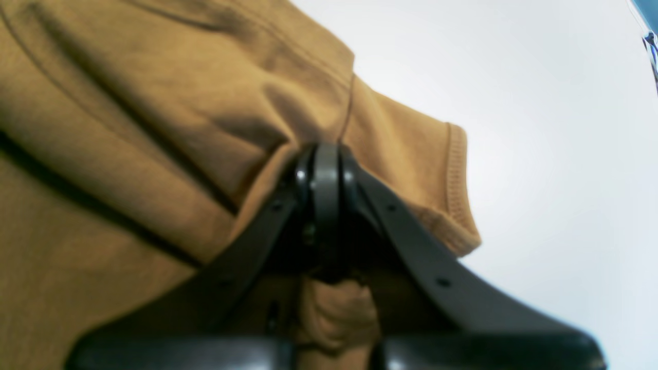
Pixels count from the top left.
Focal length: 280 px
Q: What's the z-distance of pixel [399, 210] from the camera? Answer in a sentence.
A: The z-distance from the camera to pixel [399, 210] is 8.3 cm.
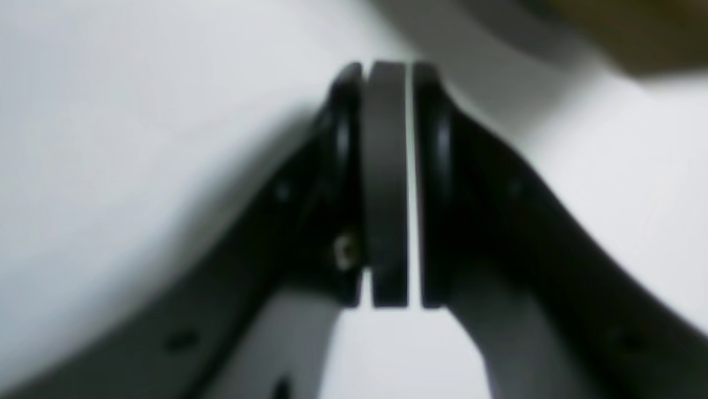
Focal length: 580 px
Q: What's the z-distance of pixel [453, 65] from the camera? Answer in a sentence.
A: The z-distance from the camera to pixel [453, 65] is 14.1 cm.
